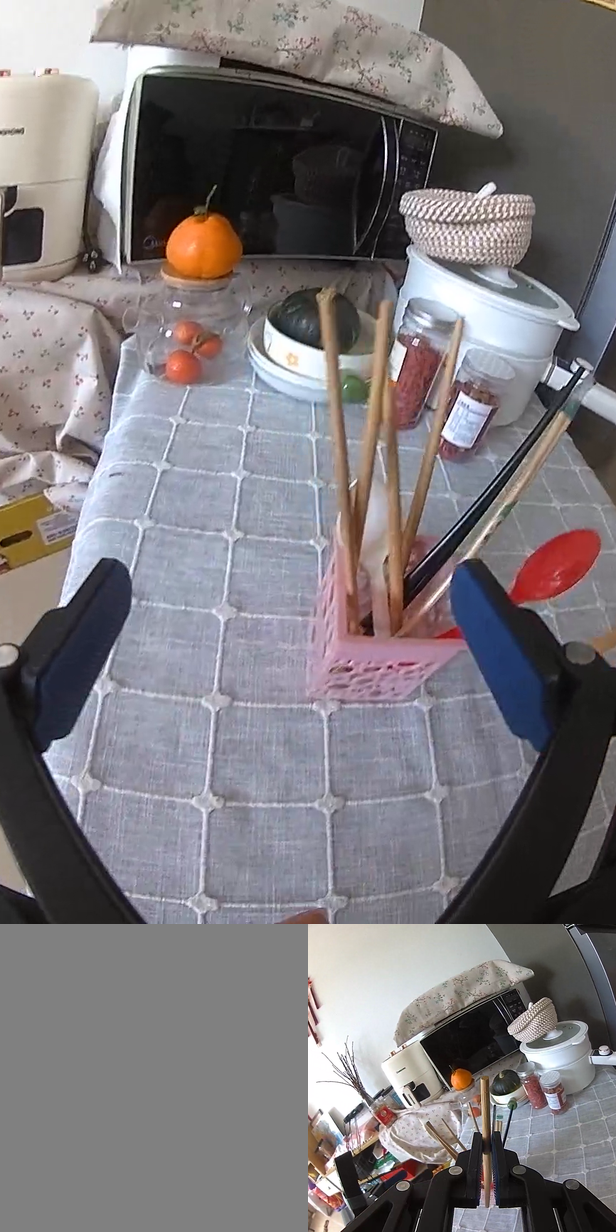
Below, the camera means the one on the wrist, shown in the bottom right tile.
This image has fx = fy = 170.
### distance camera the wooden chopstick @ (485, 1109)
0.122 m.

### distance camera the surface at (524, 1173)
0.066 m.

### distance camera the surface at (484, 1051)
0.688 m.

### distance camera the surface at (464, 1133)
0.601 m.

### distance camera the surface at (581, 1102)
0.398 m.

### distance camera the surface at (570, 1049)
0.376 m.

